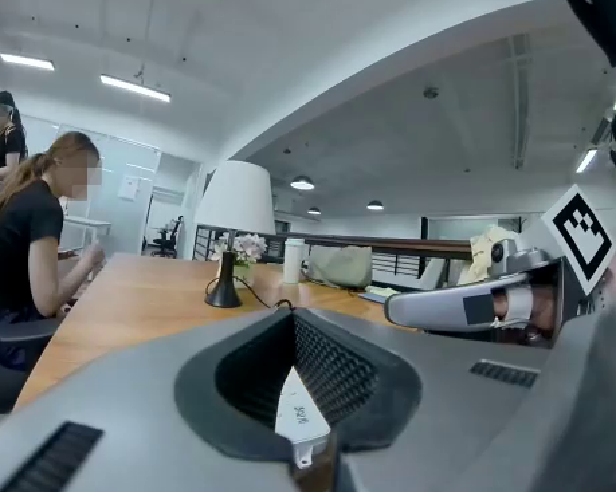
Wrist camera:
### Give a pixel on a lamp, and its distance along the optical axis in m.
[235, 200], 0.425 meters

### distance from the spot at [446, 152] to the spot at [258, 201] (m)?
4.267

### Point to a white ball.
not found

